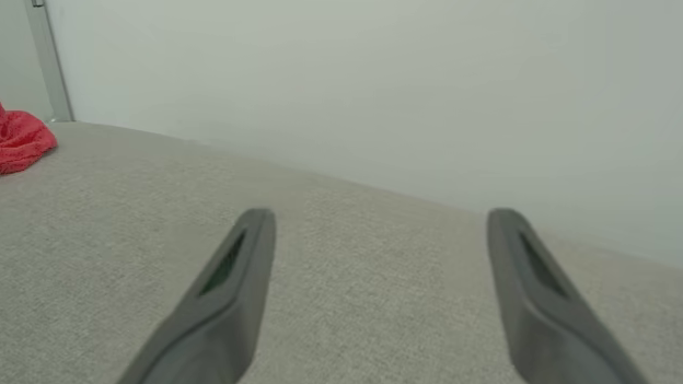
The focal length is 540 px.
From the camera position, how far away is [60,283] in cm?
31.4

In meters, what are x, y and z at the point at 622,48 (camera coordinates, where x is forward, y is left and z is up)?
(0.468, -0.256, 0.131)

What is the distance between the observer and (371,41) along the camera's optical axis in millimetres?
604

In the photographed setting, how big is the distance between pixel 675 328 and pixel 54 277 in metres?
0.357

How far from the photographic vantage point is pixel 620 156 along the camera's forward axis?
0.501 m

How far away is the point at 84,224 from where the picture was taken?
380 mm

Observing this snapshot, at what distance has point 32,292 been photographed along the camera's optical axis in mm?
307

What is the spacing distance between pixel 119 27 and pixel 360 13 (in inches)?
16.92

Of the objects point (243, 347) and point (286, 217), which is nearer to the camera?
point (243, 347)

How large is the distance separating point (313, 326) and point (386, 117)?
39.0 centimetres

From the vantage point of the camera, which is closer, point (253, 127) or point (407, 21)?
point (407, 21)

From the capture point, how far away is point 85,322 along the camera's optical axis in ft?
0.930

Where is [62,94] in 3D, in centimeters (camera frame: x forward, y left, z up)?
(96.3, 49.5, 17.4)

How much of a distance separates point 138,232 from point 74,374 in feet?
0.429

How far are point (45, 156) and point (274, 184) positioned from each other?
0.738 ft

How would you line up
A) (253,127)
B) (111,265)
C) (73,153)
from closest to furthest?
(111,265)
(73,153)
(253,127)

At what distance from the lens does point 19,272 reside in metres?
0.325

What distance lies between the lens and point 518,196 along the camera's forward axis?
0.572 m

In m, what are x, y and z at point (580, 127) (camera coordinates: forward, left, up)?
(0.512, -0.236, 0.064)

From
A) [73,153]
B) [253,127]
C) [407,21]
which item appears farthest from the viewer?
[253,127]

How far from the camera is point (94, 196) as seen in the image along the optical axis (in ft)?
1.382

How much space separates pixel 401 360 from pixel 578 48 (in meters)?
0.373

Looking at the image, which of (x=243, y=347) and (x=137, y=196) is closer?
(x=243, y=347)
